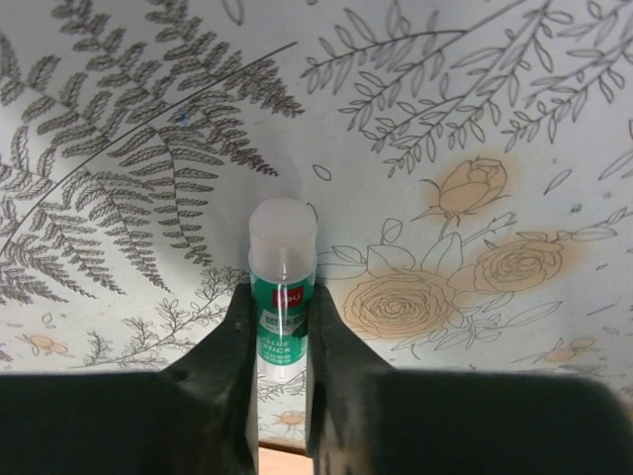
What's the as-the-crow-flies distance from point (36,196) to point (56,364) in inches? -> 4.5
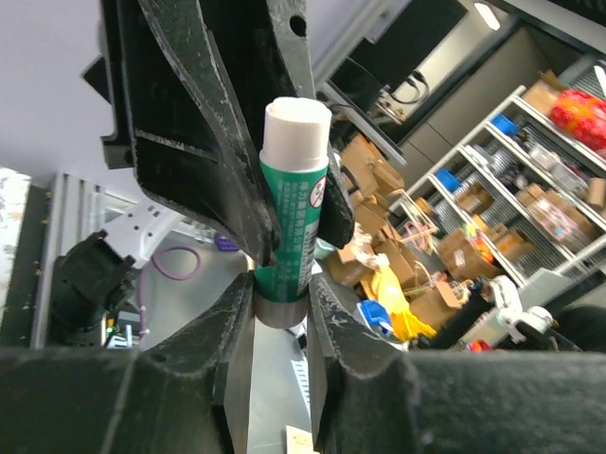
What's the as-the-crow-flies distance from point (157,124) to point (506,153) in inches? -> 172.2
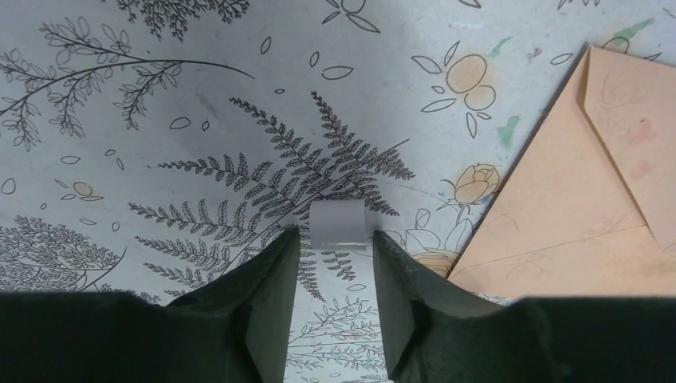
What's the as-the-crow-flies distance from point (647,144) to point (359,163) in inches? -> 3.8
